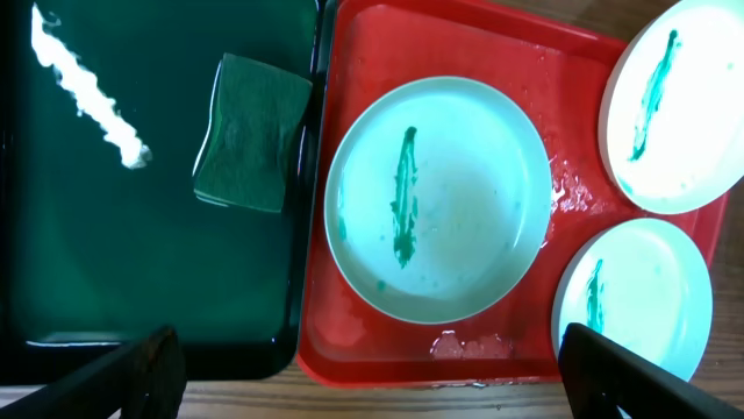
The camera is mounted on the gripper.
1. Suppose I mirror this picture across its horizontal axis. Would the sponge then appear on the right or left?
Left
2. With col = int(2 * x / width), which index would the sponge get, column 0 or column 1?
Column 0
